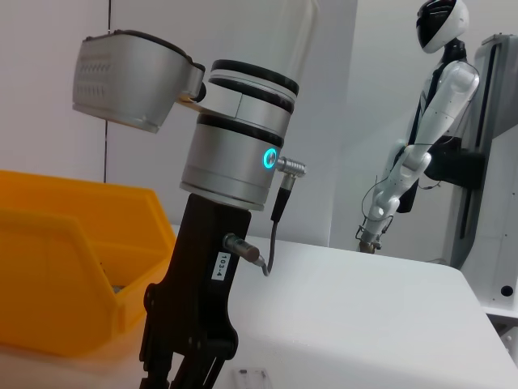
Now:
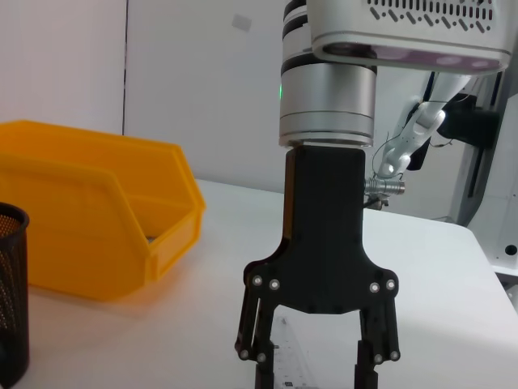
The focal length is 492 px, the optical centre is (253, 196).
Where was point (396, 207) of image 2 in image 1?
[388, 250]
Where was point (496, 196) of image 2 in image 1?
[488, 236]
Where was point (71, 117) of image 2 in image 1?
[49, 167]
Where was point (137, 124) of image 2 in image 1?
[120, 172]
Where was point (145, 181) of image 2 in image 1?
[118, 228]
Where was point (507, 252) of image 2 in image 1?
[502, 293]
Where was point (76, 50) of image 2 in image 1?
[55, 100]
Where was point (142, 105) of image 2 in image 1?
[124, 154]
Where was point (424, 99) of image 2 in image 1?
[409, 142]
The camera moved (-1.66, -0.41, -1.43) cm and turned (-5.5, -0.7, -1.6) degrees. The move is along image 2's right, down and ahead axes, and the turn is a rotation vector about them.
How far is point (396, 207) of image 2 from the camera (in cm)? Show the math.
Match in image 1: (388, 250)
Lens distortion: small
With the camera's turn undone = (388, 250) rotated by (5.5, 0.7, 1.6) degrees = (393, 206)
Shift in x = 393 - 396 = -3 px, too small to triangulate
Estimated depth ≈ 248.9 cm
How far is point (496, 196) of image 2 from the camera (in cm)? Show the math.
Match in image 1: (488, 236)
Lens distortion: small
With the camera's turn undone = (488, 236) rotated by (5.5, 0.7, 1.6) degrees = (494, 195)
Shift in x = 494 - 496 = -2 px, too small to triangulate
Estimated depth ≈ 186.7 cm
